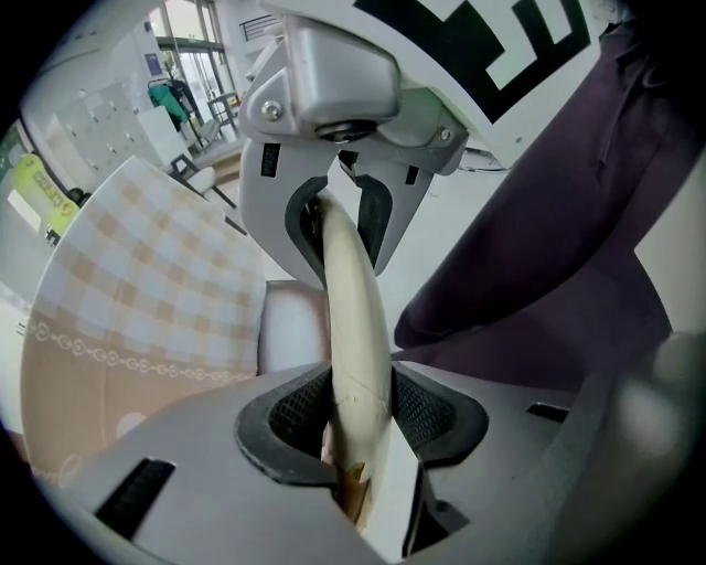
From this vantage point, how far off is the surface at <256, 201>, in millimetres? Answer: Depth: 70 millimetres.
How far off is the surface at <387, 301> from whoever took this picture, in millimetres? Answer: About 804 millimetres from the camera.
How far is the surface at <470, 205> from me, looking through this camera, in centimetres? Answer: The depth is 109.6 centimetres.
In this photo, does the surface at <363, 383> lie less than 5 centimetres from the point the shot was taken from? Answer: No
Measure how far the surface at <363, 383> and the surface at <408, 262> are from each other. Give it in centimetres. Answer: Just about 88.9 centimetres.
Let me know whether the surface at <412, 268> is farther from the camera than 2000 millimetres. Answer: No
